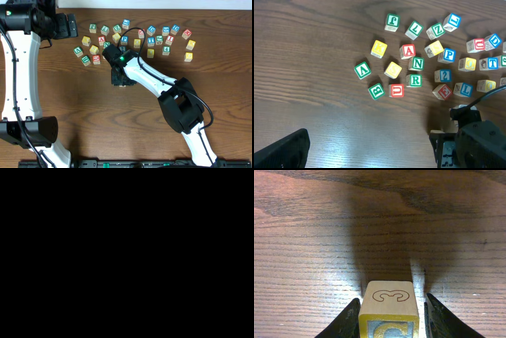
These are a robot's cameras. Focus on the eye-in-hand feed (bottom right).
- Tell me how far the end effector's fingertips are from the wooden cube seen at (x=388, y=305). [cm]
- Close to 1.8 cm.
